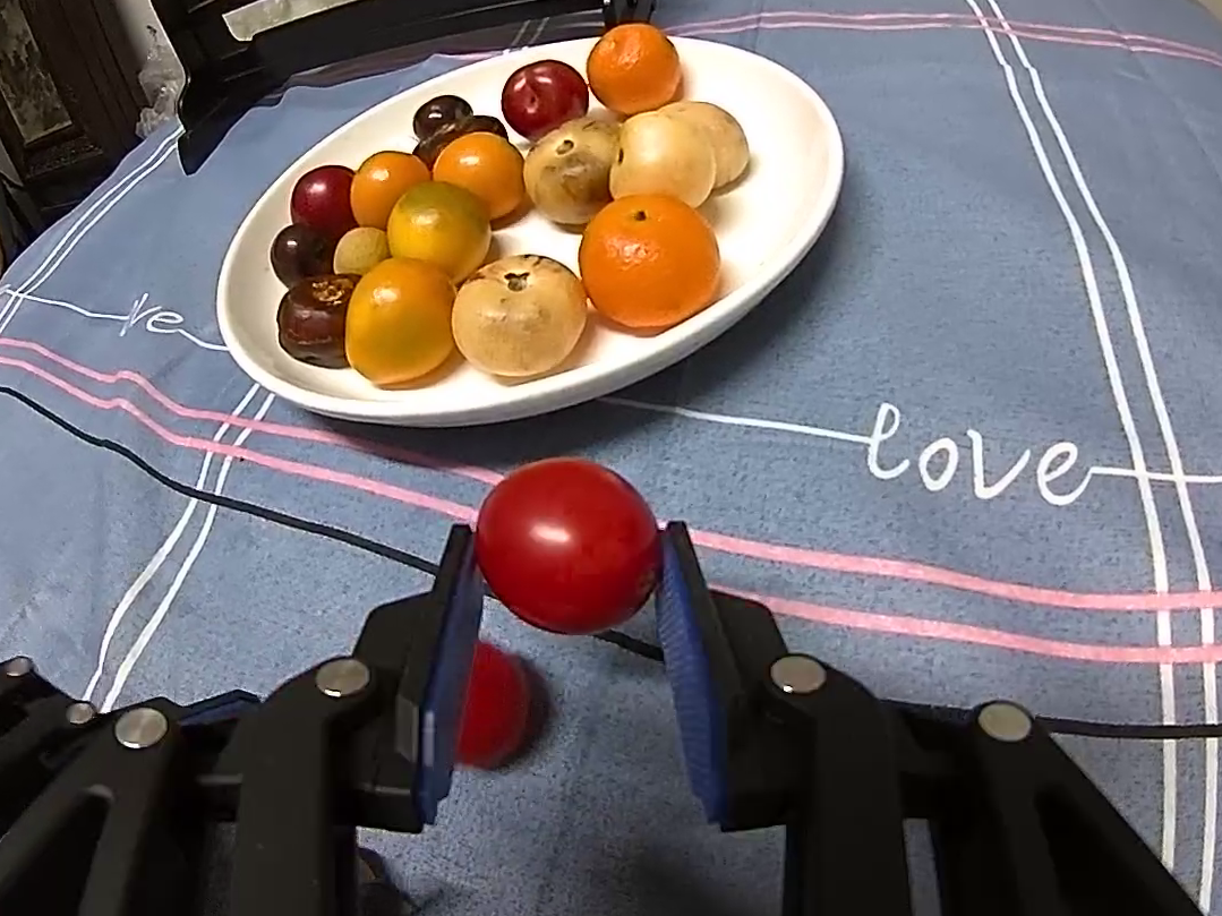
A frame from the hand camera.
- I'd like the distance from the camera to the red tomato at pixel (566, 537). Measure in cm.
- approx. 10.3 cm
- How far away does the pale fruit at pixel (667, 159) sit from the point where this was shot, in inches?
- approx. 8.7 in
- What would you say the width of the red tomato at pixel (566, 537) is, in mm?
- approx. 30 mm
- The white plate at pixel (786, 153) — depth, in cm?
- approx. 25.3 cm
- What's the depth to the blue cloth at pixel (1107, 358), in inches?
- approx. 6.5 in
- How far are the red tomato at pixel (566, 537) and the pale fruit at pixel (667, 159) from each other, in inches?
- approx. 6.1 in
